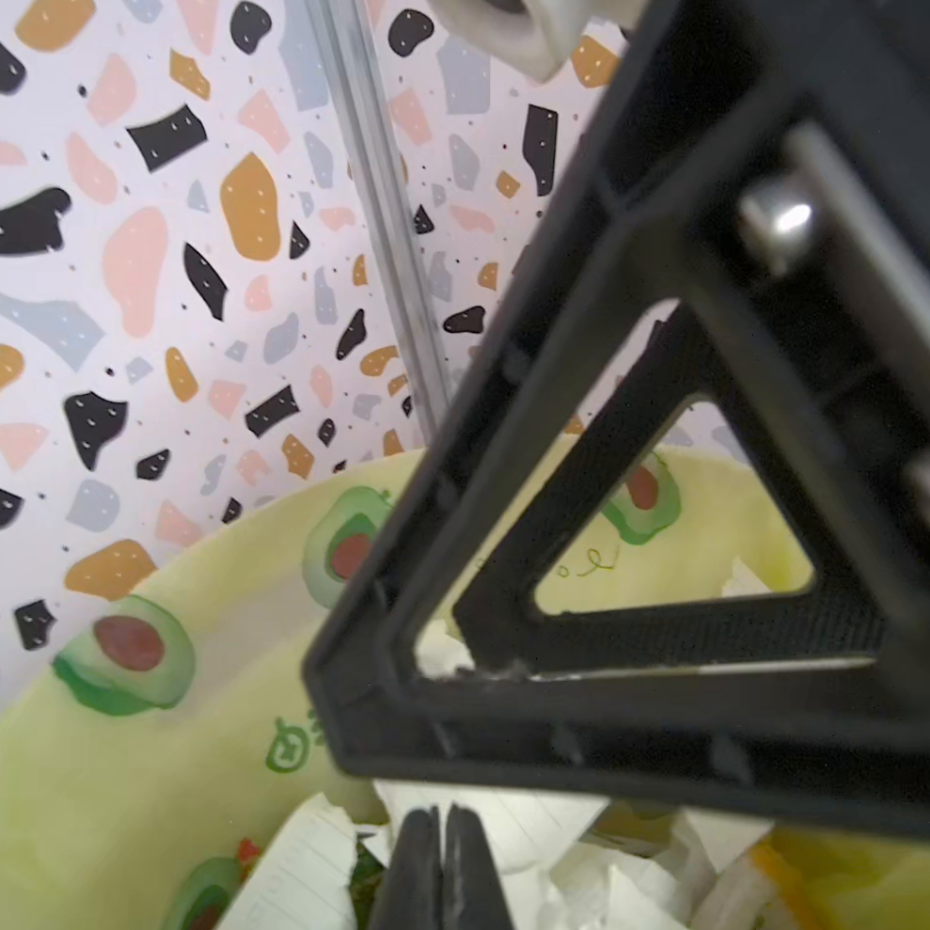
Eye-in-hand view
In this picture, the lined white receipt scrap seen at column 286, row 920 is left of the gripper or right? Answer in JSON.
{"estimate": "left"}
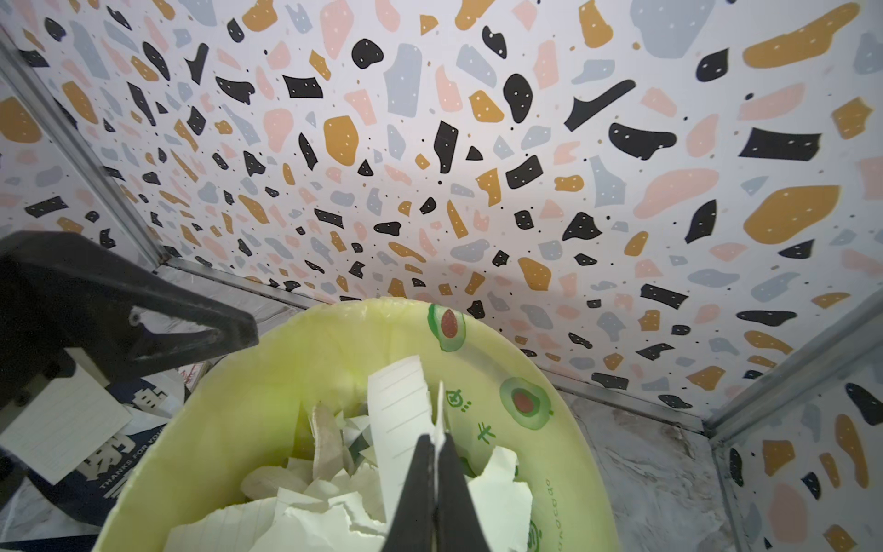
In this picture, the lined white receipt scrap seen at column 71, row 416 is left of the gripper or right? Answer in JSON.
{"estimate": "left"}
